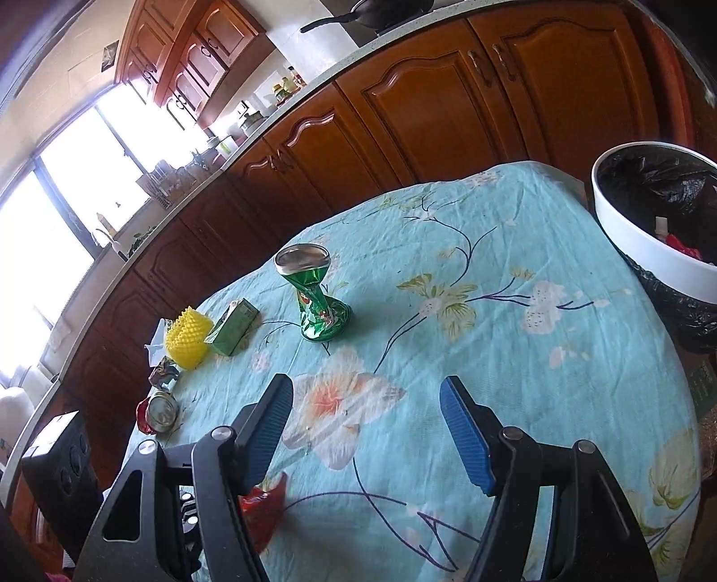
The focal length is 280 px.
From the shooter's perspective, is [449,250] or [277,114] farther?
[277,114]

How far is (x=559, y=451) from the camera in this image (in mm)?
66

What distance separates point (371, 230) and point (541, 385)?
294 mm

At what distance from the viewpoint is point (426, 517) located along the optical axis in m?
0.11

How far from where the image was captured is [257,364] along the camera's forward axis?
0.974ft

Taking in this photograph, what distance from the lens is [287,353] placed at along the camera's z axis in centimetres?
28.0

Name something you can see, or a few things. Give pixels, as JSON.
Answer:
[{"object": "white bin", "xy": [645, 242]}]

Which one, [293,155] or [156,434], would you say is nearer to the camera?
[156,434]

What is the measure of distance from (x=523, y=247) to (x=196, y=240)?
4.690 feet

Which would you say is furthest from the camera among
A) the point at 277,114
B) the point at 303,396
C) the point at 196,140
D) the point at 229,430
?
the point at 196,140

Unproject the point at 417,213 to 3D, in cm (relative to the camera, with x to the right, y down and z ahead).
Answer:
(6.6, -11.6, 32.5)

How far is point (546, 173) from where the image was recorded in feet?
0.77

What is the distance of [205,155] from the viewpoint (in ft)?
4.73

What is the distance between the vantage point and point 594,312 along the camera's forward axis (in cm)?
12.7

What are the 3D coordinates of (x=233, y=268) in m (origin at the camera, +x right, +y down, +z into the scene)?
(-0.705, -0.208, 1.359)

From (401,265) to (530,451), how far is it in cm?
22.6

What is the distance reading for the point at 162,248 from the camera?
1.06 metres

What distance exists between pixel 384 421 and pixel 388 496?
5.1 centimetres
